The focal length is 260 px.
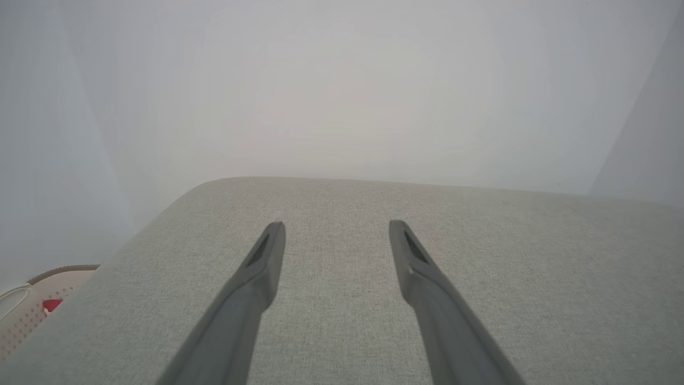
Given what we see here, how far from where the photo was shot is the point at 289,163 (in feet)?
2.283

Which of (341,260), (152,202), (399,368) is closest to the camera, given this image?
(399,368)

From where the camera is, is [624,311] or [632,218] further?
[632,218]

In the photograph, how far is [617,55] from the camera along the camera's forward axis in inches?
21.85

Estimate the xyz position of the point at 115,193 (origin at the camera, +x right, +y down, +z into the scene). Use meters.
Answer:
(-0.660, 0.024, 0.752)

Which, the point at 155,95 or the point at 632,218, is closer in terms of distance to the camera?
the point at 632,218

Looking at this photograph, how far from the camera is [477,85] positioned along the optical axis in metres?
0.599

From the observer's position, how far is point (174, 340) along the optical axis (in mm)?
221

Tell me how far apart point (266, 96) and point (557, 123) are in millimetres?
714

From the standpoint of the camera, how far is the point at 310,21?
538mm

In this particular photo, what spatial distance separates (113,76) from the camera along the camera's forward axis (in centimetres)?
59.8

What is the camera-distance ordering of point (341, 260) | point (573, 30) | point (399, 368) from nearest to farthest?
point (399, 368) → point (341, 260) → point (573, 30)

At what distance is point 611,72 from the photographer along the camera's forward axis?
575 mm

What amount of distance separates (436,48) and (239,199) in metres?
0.509

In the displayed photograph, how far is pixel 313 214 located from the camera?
383mm

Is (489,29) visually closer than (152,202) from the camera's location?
Yes

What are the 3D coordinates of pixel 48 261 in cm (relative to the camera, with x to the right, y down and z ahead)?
(-68.9, 17.8, 58.4)

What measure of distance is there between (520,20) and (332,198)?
1.783 feet

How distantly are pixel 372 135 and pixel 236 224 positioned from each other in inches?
16.08

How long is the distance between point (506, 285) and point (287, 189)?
0.340 meters

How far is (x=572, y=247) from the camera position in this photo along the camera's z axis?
0.315 m

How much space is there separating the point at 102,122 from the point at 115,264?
556 mm

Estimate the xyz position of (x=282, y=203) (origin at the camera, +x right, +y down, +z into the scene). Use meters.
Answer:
(-0.092, 0.028, 0.416)
